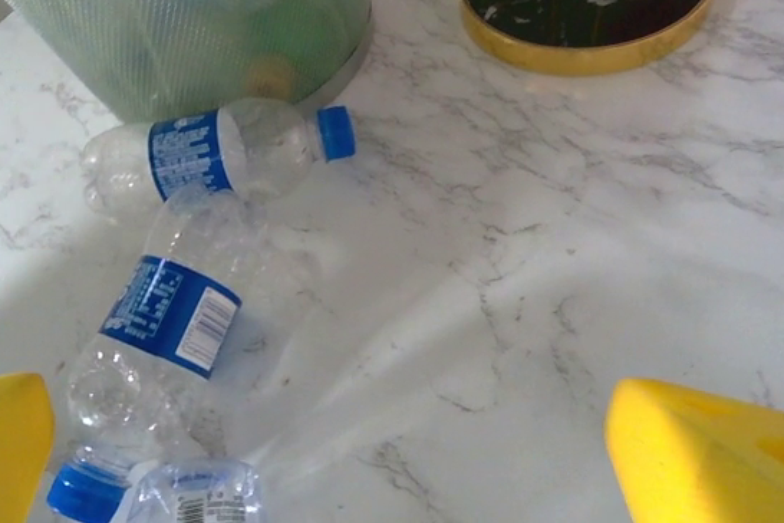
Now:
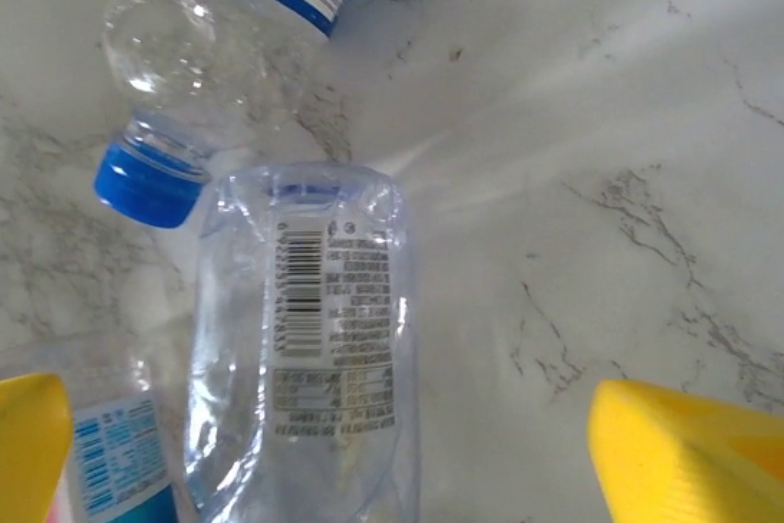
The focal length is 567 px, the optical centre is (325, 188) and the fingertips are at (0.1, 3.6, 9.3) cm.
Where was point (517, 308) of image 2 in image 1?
out of view
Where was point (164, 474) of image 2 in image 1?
out of view
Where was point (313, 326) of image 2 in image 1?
out of view
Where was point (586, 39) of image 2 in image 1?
[354, 365]
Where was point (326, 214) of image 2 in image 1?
[207, 489]
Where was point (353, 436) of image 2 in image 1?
out of view
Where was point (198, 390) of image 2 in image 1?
out of view
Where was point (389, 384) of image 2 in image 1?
out of view
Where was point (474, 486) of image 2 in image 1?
out of view
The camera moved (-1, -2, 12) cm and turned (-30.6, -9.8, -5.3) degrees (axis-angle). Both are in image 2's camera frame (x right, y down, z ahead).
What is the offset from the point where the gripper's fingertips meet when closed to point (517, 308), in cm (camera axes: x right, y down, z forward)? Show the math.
In image 1: out of view, so can't triangulate
Estimated depth ≈ 14.8 cm
Right of the camera = (x − centre x) × depth / focal length = (517 − 325) × 14.8 / 567 = 5.0 cm
Down from the camera = (y − centre y) × depth / focal length = (308 − 188) × 14.8 / 567 = 3.1 cm
From the fingertips = (right, down, depth) − fingertips = (5.0, 3.1, 14.8) − (0.1, 3.6, 9.3) = (4.9, -0.5, 5.5) cm
Between the fingers? no
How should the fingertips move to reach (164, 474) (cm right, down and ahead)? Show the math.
In image 1: out of view, so can't triangulate
Estimated depth ≈ 16.5 cm
Right of the camera = (x − centre x) × depth / focal length = (164 − 325) × 16.5 / 567 = -4.7 cm
Down from the camera = (y − centre y) × depth / focal length = (474 − 188) × 16.5 / 567 = 8.3 cm
From the fingertips = (right, down, depth) − fingertips = (-4.7, 8.3, 16.5) − (0.1, 3.6, 9.3) = (-4.8, 4.7, 7.2) cm
Between the fingers? no
